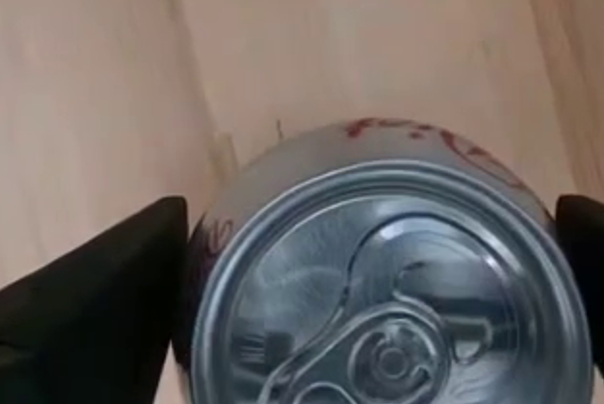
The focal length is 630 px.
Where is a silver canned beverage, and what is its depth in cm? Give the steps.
Location: (384, 329)
Edges: (186, 287), (574, 287)
Apparent size = 574 − 186 = 388 px
Real size ≈ 5.5 cm
Depth = focal length × real size / apparent size = 630 × 5.5 / 388 = 8.9 cm
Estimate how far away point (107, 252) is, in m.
0.081
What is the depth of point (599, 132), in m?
0.208
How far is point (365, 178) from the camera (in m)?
0.087
